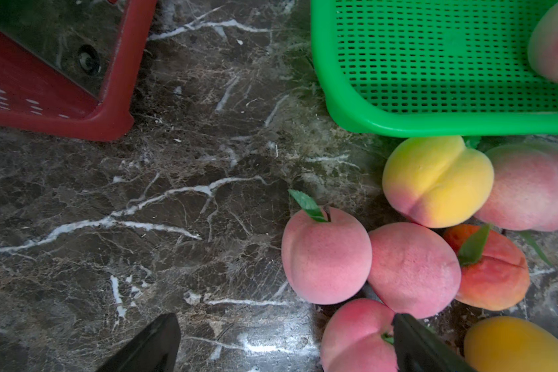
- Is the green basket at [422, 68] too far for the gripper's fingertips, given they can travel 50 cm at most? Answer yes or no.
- No
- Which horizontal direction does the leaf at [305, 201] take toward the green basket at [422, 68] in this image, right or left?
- Right
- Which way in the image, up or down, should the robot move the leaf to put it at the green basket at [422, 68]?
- Up
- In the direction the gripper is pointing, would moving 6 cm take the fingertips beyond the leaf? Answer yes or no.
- No
